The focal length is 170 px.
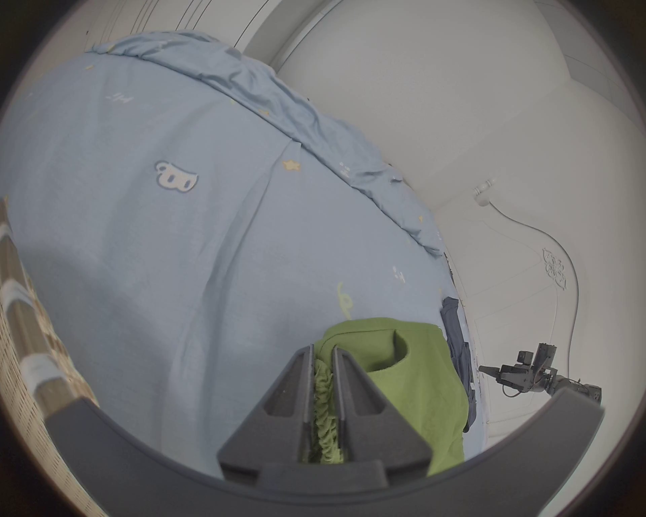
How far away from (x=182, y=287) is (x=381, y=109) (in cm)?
152.2

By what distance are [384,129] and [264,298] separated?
1.511 meters

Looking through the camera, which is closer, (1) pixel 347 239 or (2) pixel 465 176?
(1) pixel 347 239

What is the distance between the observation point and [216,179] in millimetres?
163

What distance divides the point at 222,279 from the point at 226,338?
1.81 inches

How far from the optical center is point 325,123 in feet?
1.198

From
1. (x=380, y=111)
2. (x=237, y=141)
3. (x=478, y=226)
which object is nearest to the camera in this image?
(x=237, y=141)

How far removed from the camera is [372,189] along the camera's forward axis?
44.8 centimetres

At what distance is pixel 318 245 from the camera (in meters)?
0.226

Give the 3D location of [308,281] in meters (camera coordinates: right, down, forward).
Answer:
(-0.016, 0.024, 0.187)

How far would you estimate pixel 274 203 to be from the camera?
0.677 ft

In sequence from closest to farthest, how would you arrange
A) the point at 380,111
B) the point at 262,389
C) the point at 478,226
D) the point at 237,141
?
the point at 262,389
the point at 237,141
the point at 478,226
the point at 380,111

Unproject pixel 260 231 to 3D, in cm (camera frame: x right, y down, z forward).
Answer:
(-6.5, -2.9, 17.5)

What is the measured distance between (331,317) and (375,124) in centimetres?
146.4

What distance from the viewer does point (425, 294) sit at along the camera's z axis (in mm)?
428

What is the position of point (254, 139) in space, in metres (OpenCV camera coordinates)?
(-0.113, -0.198, 0.243)

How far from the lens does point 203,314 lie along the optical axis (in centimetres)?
10.6

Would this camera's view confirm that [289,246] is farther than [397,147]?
No

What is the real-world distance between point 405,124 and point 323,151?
1226 millimetres

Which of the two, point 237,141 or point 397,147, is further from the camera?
point 397,147

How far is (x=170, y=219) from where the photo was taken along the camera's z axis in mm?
115

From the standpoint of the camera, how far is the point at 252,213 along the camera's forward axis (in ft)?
0.581

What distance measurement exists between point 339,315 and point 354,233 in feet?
0.525
